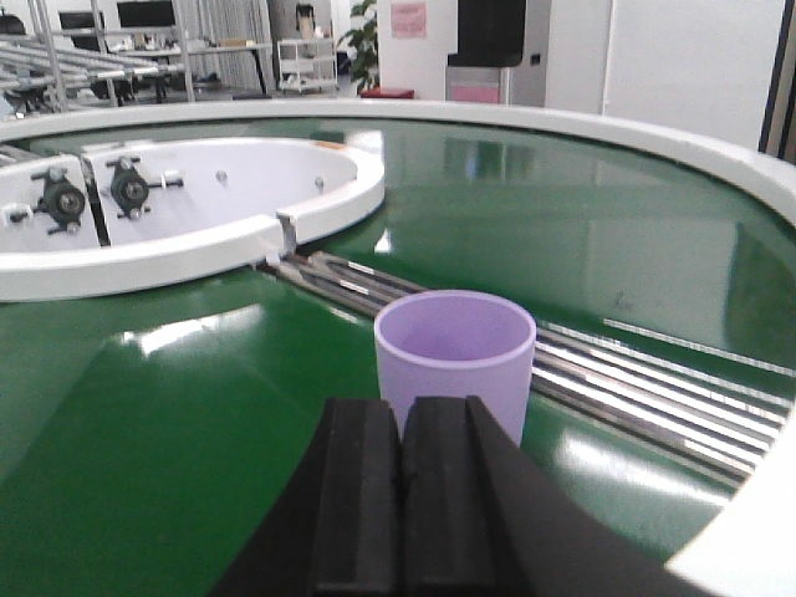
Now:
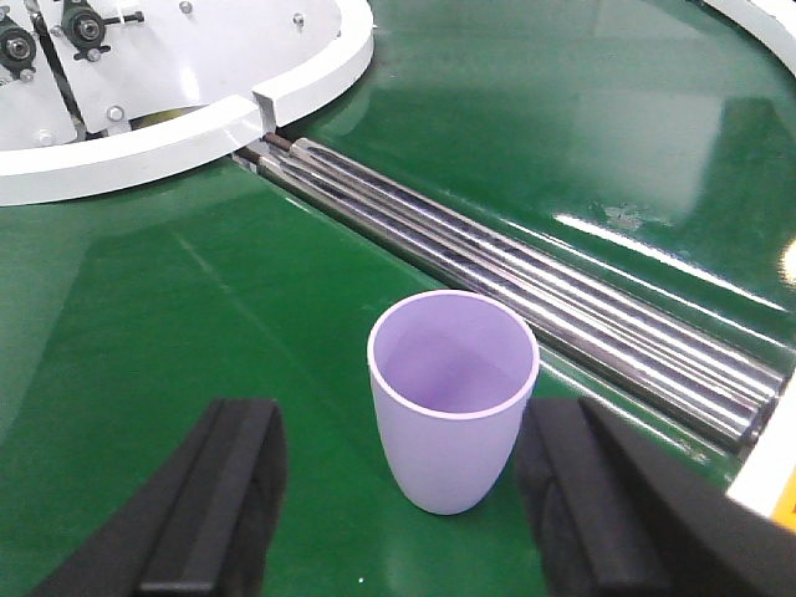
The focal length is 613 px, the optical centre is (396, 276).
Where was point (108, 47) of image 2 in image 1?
[149, 209]
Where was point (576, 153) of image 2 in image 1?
[573, 261]
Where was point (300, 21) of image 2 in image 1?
[321, 184]
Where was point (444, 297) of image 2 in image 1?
[446, 299]
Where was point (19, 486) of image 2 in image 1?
[14, 515]
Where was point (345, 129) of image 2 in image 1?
[359, 248]
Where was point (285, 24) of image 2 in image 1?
[308, 187]
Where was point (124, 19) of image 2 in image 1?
[166, 184]
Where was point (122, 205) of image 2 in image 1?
[149, 300]
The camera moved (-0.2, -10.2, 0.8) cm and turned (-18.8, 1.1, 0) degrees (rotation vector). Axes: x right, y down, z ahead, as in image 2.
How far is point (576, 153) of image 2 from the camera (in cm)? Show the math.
Same point in image 1: (573, 261)
Lens distortion: small
With the camera's turn undone = (573, 261) rotated by (18.8, -1.1, 0) degrees = (571, 51)
Parallax in y = 51 − 153 = -102 px
Pixels from centre = 51 − 276 = -225 px
Depth = (focal length × move down − pixels from centre × move ahead) / parallax = (613 × (-10.2) − (-225) × 0.8) / (-102) = (-6252.6 − (-180)) / (-102) = -6072.6 / (-102) = 59.5 cm
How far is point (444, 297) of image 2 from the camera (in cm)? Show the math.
Same point in image 1: (446, 299)
Lens distortion: small
With the camera's turn undone = (446, 299) rotated by (18.8, -1.1, 0) degrees = (436, 93)
Parallax in y = 93 − 297 = -204 px
Pixels from centre = 93 − 276 = -183 px
Depth = (focal length × move down − pixels from centre × move ahead) / parallax = (613 × (-10.2) − (-183) × 0.8) / (-204) = (-6252.6 − (-146.4)) / (-204) = -6106.2 / (-204) = 29.9 cm
